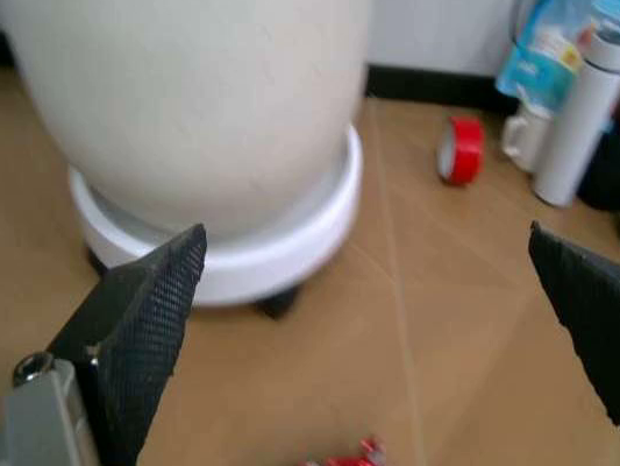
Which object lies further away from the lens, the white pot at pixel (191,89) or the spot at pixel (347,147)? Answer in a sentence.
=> Of the white pot at pixel (191,89) and the spot at pixel (347,147), the camera is farther from the spot at pixel (347,147).
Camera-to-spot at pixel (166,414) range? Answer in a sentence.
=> Measured from the camera, the spot at pixel (166,414) is 16.5 inches away.
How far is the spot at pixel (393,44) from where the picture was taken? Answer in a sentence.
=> In this image, the depth of the spot at pixel (393,44) is roughly 32.1 inches.
